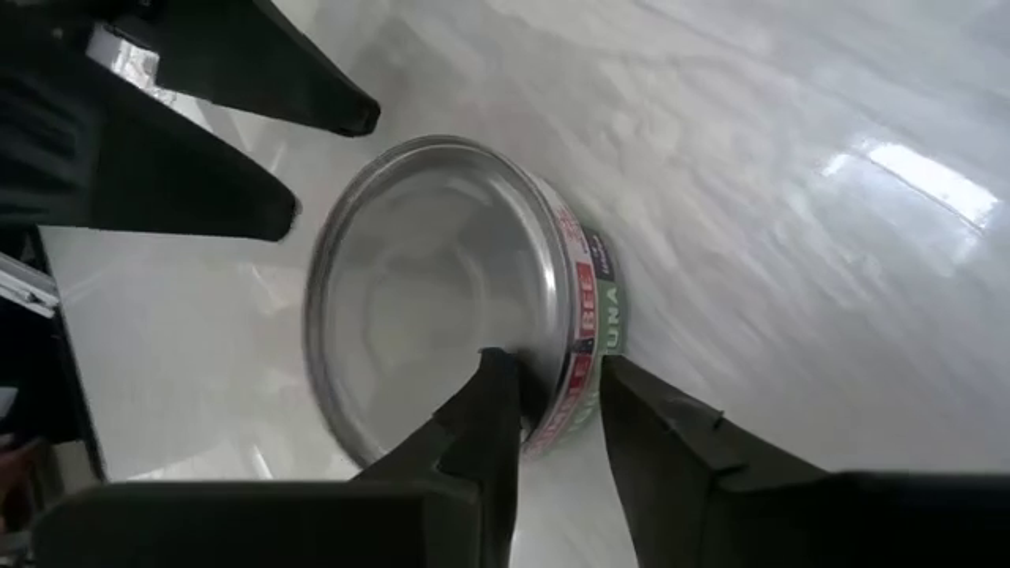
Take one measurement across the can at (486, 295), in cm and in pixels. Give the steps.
Real span ≈ 8.6 cm
Endpoints: (304, 306), (620, 288)
Apparent span = √((620 − 304)² + (306 − 288)²) = 317 px
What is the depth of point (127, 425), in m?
0.289
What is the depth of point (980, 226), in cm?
9.1
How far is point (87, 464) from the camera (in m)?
0.315
